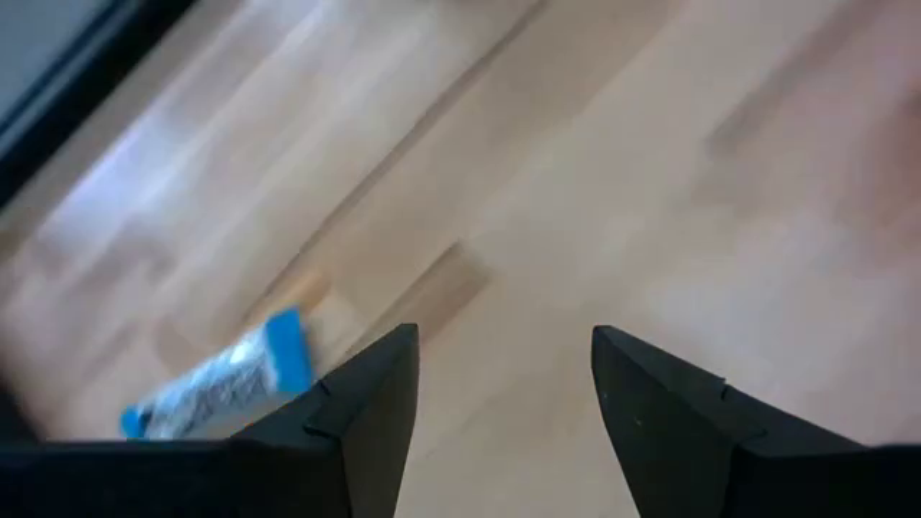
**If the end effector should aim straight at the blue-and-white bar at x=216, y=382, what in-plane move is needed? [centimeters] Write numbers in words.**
Left twelve centimetres / down six centimetres

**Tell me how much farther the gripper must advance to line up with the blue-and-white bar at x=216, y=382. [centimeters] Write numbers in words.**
Seven centimetres

